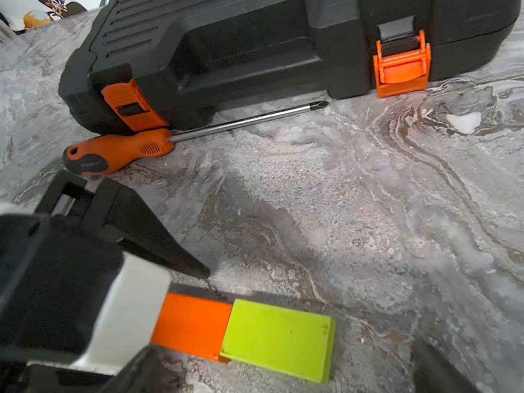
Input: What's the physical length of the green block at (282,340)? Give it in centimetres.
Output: 6.1 cm
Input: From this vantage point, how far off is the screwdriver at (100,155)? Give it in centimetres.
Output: 29.3 cm
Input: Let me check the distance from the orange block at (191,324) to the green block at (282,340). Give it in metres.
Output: 0.060 m
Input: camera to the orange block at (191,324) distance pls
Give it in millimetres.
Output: 192 mm
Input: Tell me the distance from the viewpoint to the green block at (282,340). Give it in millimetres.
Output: 170 mm
